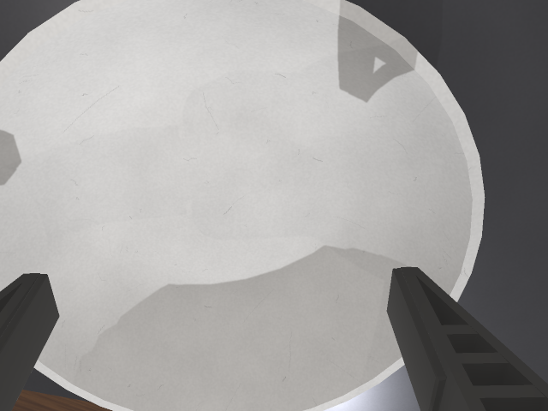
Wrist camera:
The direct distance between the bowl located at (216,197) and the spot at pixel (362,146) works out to 4.6 cm.
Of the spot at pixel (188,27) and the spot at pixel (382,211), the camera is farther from the spot at pixel (382,211).
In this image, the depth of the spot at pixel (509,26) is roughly 13.6 cm.
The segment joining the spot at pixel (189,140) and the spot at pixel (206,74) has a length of 2.0 cm.
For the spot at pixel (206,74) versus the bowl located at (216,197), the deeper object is the bowl located at (216,197).
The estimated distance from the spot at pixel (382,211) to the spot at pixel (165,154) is 6.6 cm.
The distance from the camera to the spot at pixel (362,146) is 13.9 cm.
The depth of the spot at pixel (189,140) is 14.0 cm.
